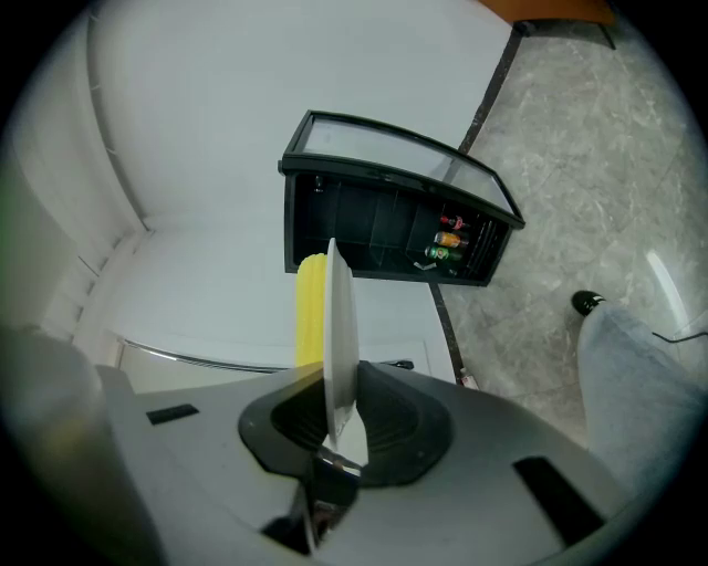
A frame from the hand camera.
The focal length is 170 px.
### Could you check if the point at (363, 213) is closer to the camera than 45 centimetres?
No

### How much distance lies between the point at (481, 314) and the point at (360, 273), point to point in centimeters? Round it. Write numbers in words.
Eighty-two centimetres

### More than 100 centimetres between the camera and the point at (450, 273)?
No

